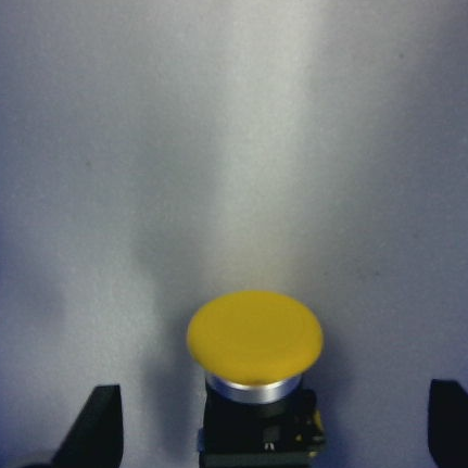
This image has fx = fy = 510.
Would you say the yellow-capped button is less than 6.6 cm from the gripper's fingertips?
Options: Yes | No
Yes
